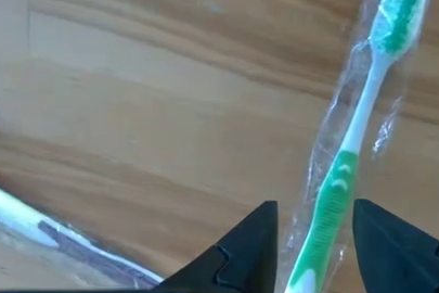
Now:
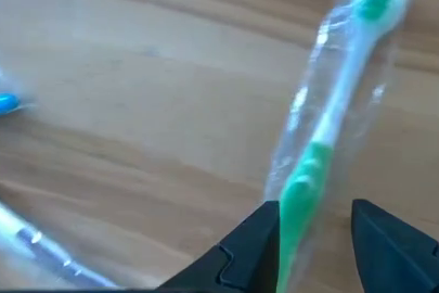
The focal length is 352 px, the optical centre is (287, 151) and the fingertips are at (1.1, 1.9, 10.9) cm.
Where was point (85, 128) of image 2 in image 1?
[47, 138]
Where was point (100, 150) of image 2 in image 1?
[65, 157]
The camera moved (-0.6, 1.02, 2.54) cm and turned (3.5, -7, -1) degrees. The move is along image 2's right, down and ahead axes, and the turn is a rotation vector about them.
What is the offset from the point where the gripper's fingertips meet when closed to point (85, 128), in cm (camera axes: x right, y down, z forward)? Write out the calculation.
Same point in image 1: (47, 138)
Lens distortion: small
Corrected for the turn = (47, 138) rotated by (-3.5, 7, 1) degrees = (106, 156)
Parallax in y = 156 - 128 = 28 px
Pixels from centre = 156 - 151 = 5 px
Depth = (focal length * move down - pixels from centre * move ahead) / parallax = (352 * 1.02 - 5 * 2.54) / 28 = (359.04 - 12.7) / 28 = 346.34 / 28 = 12.4 cm
Right of the camera = (x - centre x) * depth / focal length = (85 - 287) * 12.4 / 352 = -7.1 cm
Down from the camera = (y - centre y) * depth / focal length = (128 - 151) * 12.4 / 352 = -0.8 cm
From the fingertips = (right, down, depth) - fingertips = (-7.1, -0.8, 12.4) - (1.1, 1.9, 10.9) = (-8.2, -2.7, 1.5) cm
Between the fingers? no
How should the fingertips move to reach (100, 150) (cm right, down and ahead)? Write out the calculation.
Same point in image 1: (65, 157)
Lens distortion: small
Corrected for the turn = (65, 157) rotated by (-3.5, 7, 1) degrees = (120, 174)
Parallax in y = 174 - 150 = 24 px
Pixels from centre = 174 - 151 = 23 px
Depth = (focal length * move down - pixels from centre * move ahead) / parallax = (352 * 1.02 - 23 * 2.54) / 24 = (359.04 - 58.42) / 24 = 300.62 / 24 = 12.5 cm
Right of the camera = (x - centre x) * depth / focal length = (100 - 287) * 12.5 / 352 = -6.6 cm
Down from the camera = (y - centre y) * depth / focal length = (150 - 151) * 12.5 / 352 = 0.0 cm
From the fingertips = (right, down, depth) - fingertips = (-6.6, 0.0, 12.5) - (1.1, 1.9, 10.9) = (-7.7, -1.9, 1.6) cm
Between the fingers? no
